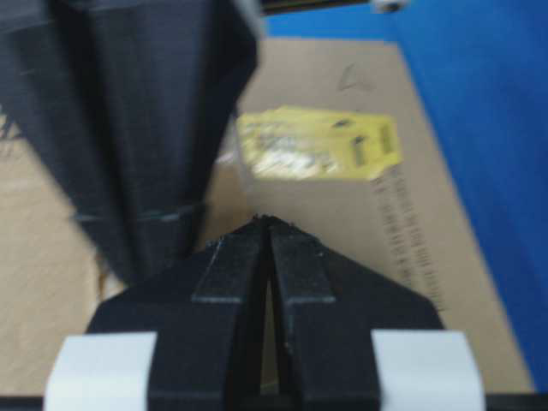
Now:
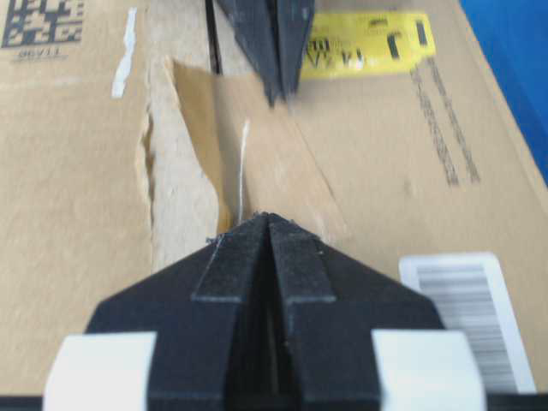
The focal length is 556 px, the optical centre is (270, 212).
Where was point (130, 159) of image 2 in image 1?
[79, 275]
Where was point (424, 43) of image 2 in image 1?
[389, 150]
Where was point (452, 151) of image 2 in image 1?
[414, 269]
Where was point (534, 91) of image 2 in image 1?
[501, 176]
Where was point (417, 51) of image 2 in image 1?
[381, 159]
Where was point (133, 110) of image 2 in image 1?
hidden
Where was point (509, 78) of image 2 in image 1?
[476, 162]
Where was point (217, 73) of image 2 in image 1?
hidden
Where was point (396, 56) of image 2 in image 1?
[359, 164]
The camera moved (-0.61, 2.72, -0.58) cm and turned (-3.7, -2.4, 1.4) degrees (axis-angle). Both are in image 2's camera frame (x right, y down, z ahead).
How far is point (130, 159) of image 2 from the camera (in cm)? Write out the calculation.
Same point in image 1: (79, 275)
Lens distortion: small
With the camera's turn undone = (79, 275) rotated by (3.7, 2.4, -1.4) degrees = (107, 243)
Parallax in y = 243 - 159 = 84 px
Pixels from centre = 243 - 212 = 31 px
Depth = (focal length * move down - pixels from centre * move ahead) / parallax = (556 * 2.72 - 31 * (-0.58)) / 84 = (1512.32 - (-17.98)) / 84 = 1530.3 / 84 = 18.2 cm
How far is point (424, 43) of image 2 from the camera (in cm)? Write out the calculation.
Same point in image 1: (389, 150)
Lens distortion: small
With the camera's turn undone = (389, 150) rotated by (3.7, 2.4, -1.4) degrees = (413, 109)
Parallax in y = 109 - 43 = 66 px
Pixels from centre = 109 - 212 = -103 px
Depth = (focal length * move down - pixels from centre * move ahead) / parallax = (556 * 2.72 - (-103) * (-0.58)) / 66 = (1512.32 - 59.74) / 66 = 1452.58 / 66 = 22.0 cm
